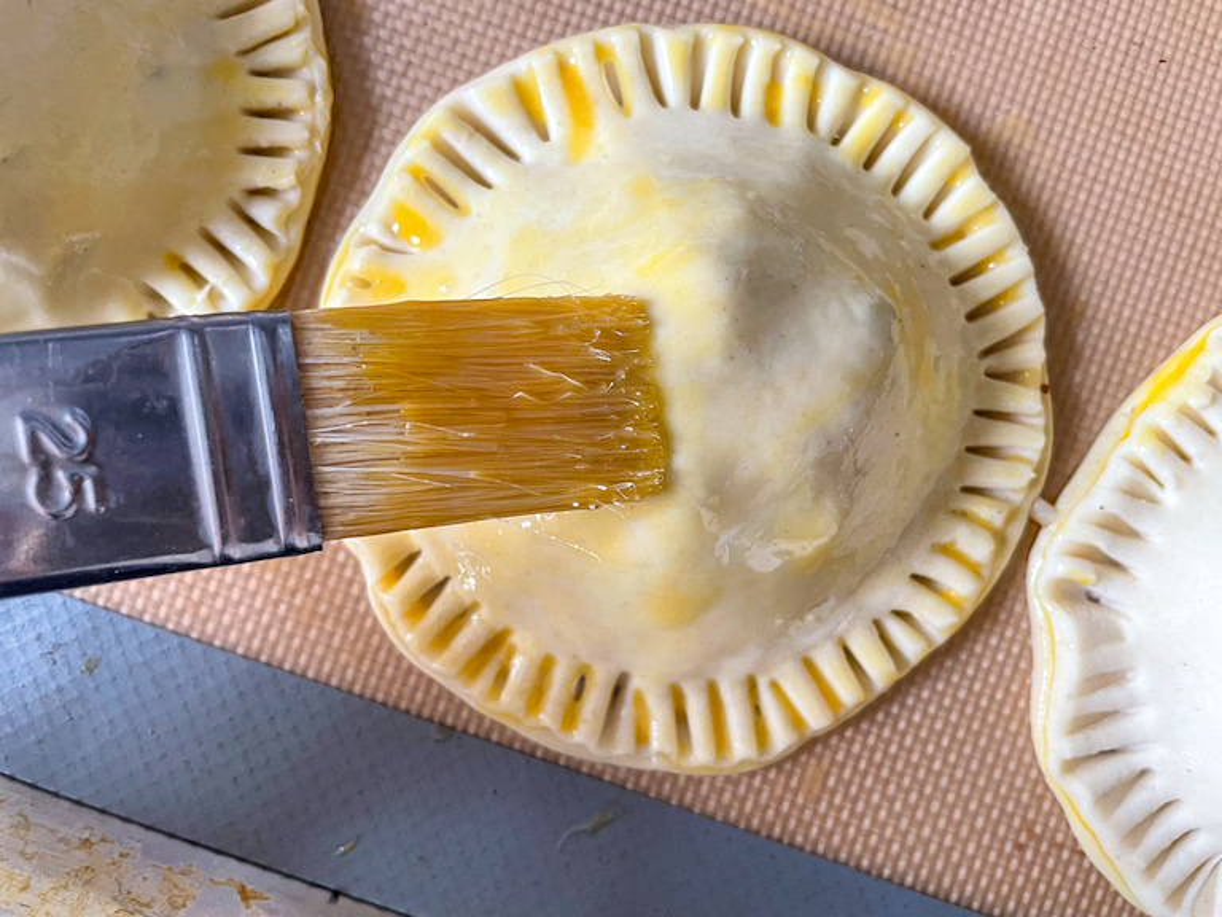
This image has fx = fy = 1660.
From this photo, how wide is the brush bristle seen at (478, 408)? Tell me briefly.
Answer:
Around 2.4 centimetres across.
Whats the length of the brush bristle seen at (478, 408)
Tell me briefly.
Answer:
About 3.9 centimetres, I think.
Looking at this photo, what's the depth of the brush bristle seen at (478, 408)? Tell me briefly.
Answer:
Estimated at 18.1 centimetres.
